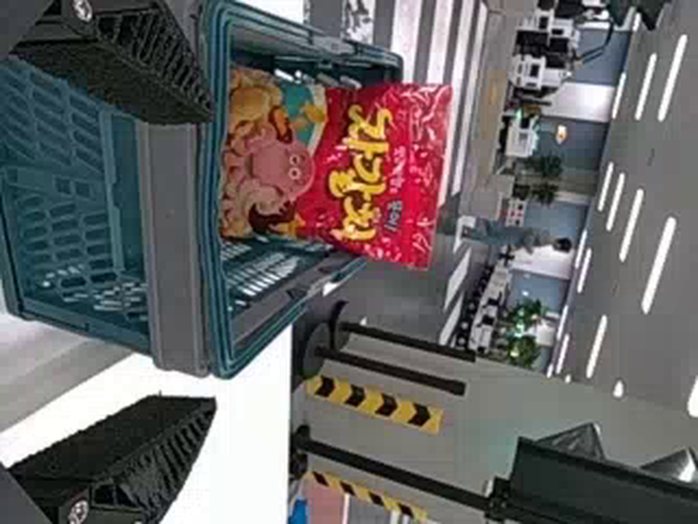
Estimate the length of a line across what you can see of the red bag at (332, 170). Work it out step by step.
True size: about 14.0 cm
Opposite edges: (323, 238), (343, 88)
Apparent size = sqrt((343 - 323)^2 + (238 - 88)^2) = 151 px
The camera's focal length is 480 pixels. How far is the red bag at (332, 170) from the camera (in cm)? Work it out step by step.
Distance from the camera = focal length * true size / apparent size = 480 * 14.0 / 151 = 44.5 cm
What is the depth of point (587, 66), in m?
12.930
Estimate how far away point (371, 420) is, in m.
2.702
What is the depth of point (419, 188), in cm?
46.1
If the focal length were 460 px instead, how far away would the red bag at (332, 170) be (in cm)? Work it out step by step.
Distance from the camera = focal length * true size / apparent size = 460 * 14.0 / 151 = 42.6 cm
